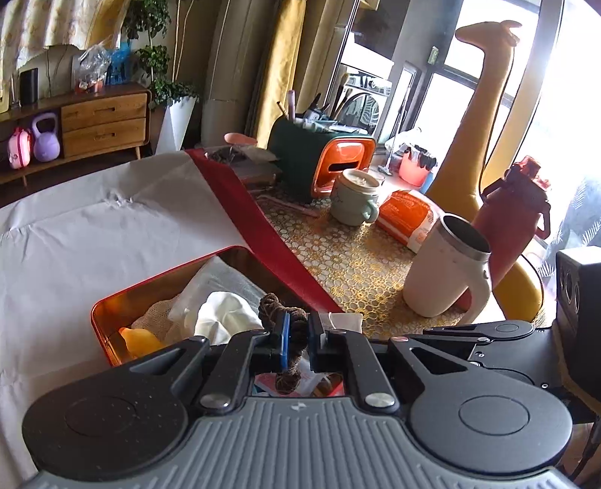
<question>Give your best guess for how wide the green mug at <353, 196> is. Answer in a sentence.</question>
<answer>In reality, the green mug at <353, 196> is 8.0 centimetres wide.</answer>
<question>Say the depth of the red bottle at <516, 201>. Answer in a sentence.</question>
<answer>From the lens, the red bottle at <516, 201> is about 28.7 centimetres away.</answer>
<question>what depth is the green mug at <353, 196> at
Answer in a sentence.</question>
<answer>In camera coordinates, the green mug at <353, 196> has a depth of 44.9 centimetres.</answer>
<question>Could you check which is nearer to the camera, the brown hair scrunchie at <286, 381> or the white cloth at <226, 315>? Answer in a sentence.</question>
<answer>Of the white cloth at <226, 315> and the brown hair scrunchie at <286, 381>, the one nearer the lens is the brown hair scrunchie.</answer>
